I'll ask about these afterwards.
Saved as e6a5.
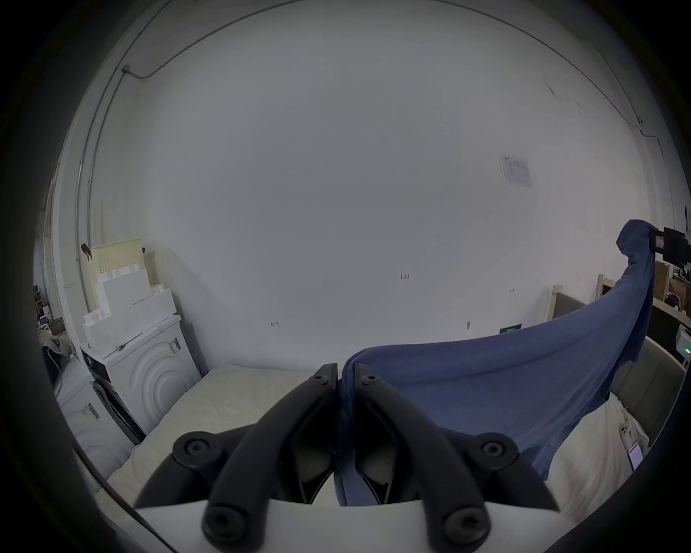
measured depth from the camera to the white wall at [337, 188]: 81 centimeters.
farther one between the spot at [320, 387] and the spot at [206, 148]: The spot at [206, 148].
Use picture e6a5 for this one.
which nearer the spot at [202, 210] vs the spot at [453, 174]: The spot at [453, 174].
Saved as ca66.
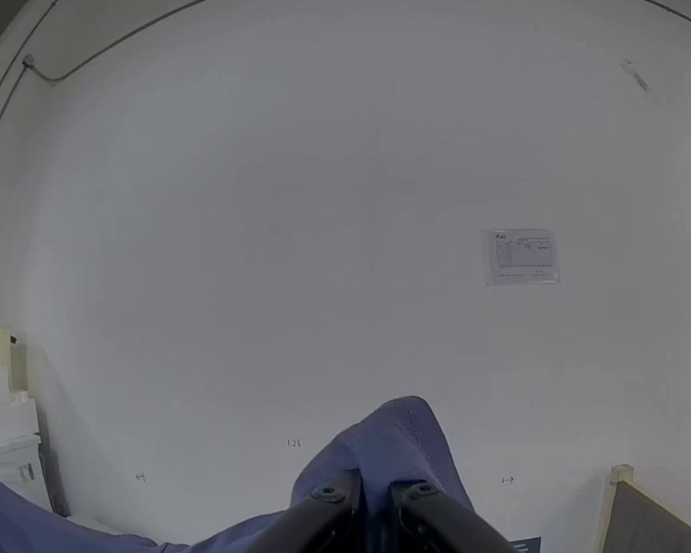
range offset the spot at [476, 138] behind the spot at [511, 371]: 15 centimeters.
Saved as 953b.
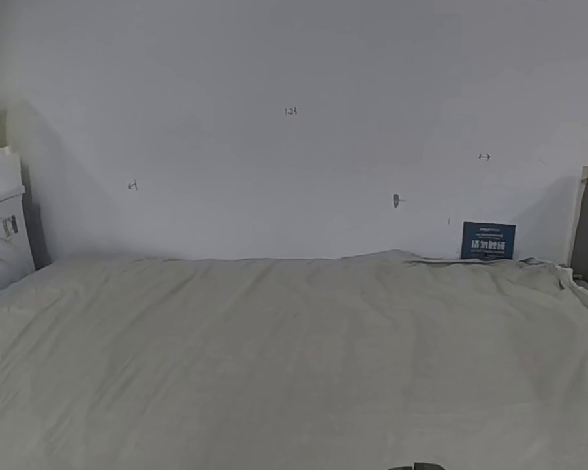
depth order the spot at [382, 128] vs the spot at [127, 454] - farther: The spot at [382, 128].
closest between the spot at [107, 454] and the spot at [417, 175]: The spot at [107, 454].
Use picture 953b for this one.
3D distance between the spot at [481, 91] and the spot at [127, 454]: 122 centimeters.
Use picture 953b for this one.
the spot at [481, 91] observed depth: 100 centimeters.
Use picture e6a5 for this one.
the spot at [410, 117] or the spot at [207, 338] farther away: The spot at [207, 338].
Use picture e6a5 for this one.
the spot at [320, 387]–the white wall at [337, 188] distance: 84 centimeters.
